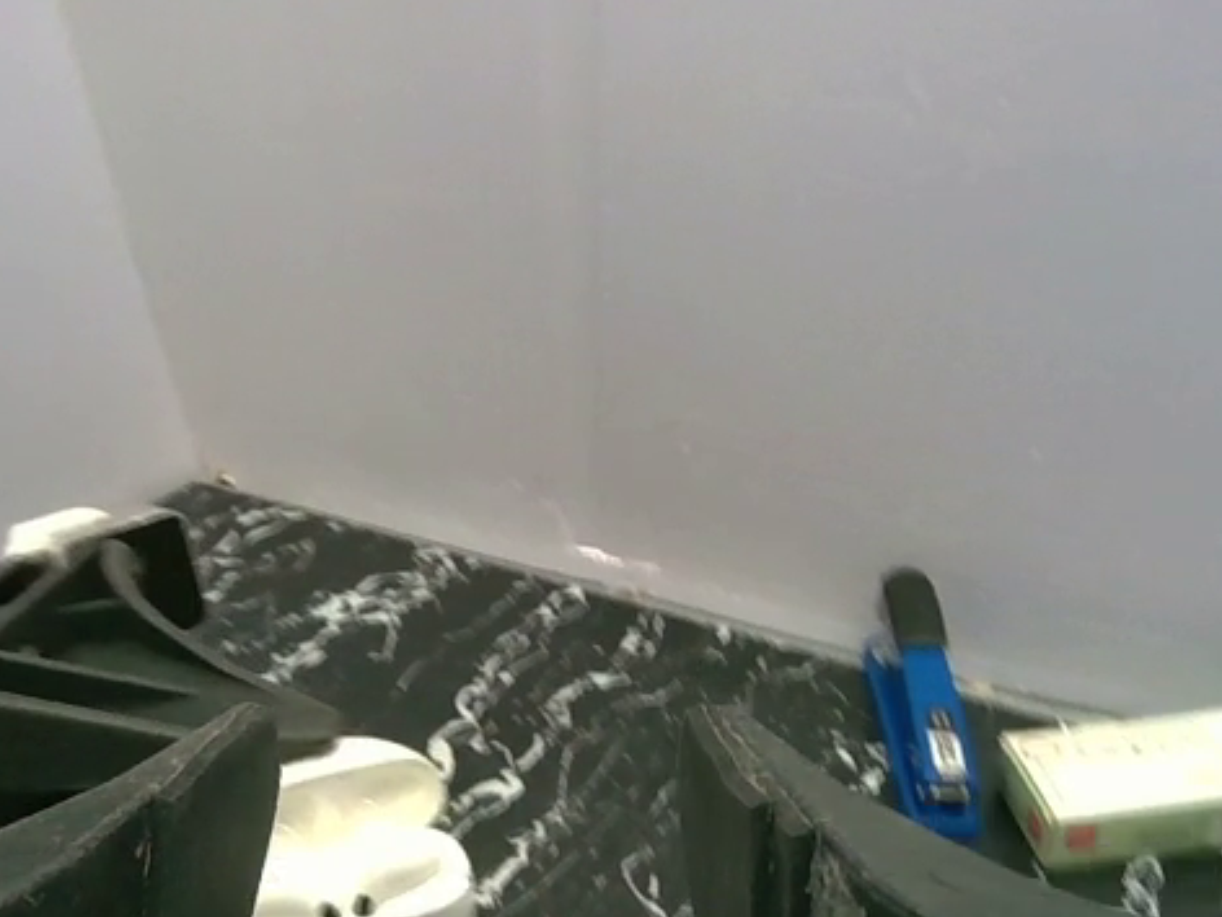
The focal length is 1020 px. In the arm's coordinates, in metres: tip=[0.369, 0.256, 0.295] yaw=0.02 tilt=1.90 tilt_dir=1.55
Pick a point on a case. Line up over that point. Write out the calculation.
Case: pixel (350, 897)
Spot straight below the gripper: below the picture
Gap right in the picture ~ -0.030 m
Gap up in the picture ~ 0.016 m
Picture right, in the arm's axes = (cos(yaw), sin(yaw)) = (cos(0.02), sin(0.02)) = (1.000, 0.020)
Picture up, in the arm's axes = (-sin(yaw), cos(yaw)) = (-0.020, 1.000)
Move = gap right * picture right + gap up * picture up = -0.030 * (1.000, 0.020) + 0.016 * (-0.020, 1.000) = (-0.030, 0.015) m
New position = tip + move = (0.369, 0.256) + (-0.030, 0.015) = (0.339, 0.271) m
Length of the move = sqrt((-0.030)**2 + 0.015**2) = 0.034 m
Already lined up (within 0.02 m)? 0.034 >= 0.02, so no
